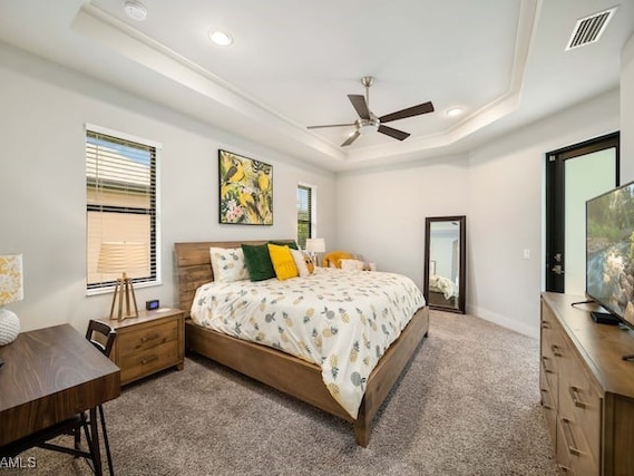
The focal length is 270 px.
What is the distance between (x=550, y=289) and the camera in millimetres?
3282

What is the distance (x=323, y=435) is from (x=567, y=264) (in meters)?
3.32

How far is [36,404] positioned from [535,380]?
10.9ft

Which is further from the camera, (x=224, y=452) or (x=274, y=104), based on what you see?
(x=274, y=104)

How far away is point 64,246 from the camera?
2275mm

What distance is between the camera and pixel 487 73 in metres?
2.76

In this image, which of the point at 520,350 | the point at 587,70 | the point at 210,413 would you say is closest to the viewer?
the point at 210,413

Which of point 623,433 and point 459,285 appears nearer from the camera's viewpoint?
point 623,433

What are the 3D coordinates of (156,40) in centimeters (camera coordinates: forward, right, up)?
(228, -135, 166)

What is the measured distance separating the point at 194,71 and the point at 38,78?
47.3 inches

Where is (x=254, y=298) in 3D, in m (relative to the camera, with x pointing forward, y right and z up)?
(2.38, -0.55, -0.53)

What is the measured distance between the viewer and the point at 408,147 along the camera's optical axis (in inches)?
184

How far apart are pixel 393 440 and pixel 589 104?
378 centimetres

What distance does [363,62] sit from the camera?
258 centimetres

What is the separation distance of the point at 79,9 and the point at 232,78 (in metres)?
1.25

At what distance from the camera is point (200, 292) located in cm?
291

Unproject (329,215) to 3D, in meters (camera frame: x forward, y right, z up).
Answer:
(5.79, 0.26, 0.47)

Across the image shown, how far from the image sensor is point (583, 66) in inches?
91.4

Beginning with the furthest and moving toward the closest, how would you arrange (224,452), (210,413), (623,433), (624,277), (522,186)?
(522,186), (210,413), (224,452), (624,277), (623,433)

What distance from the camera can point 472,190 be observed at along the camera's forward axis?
448 cm

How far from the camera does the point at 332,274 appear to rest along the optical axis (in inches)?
138

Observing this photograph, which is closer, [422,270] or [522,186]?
[522,186]

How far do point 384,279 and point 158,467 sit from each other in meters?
2.44
